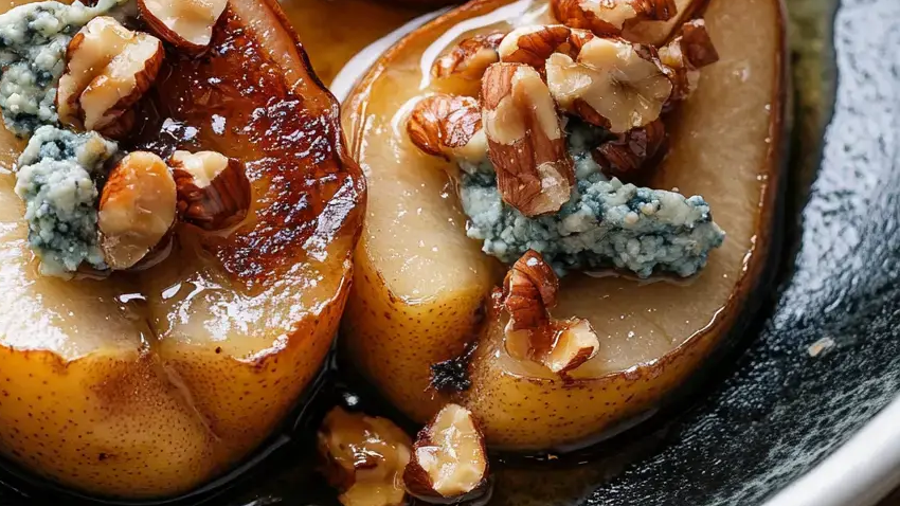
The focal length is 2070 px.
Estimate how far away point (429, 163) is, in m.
0.28
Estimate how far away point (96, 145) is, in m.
0.26
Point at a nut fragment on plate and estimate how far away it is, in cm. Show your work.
Position in the image: (525, 140)
Edge pixels: (504, 62), (545, 213)
Size in pixels = √((545 − 504)² + (213 − 62)²) = 156 px
True size ≈ 2.0 cm
Depth = focal length × true size ÷ size in pixels = 2070 × 2.0 ÷ 156 = 26.5 cm
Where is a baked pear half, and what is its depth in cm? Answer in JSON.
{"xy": [214, 101], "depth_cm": 27.0}
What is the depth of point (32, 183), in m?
0.26
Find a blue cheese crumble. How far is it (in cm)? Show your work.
Position in the image: (594, 221)
Edge pixels: (462, 206), (722, 236)
Size in pixels = √((722 − 462)² + (236 − 206)²) = 262 px
True size ≈ 3.5 cm
Depth = focal length × true size ÷ size in pixels = 2070 × 3.5 ÷ 262 = 27.7 cm
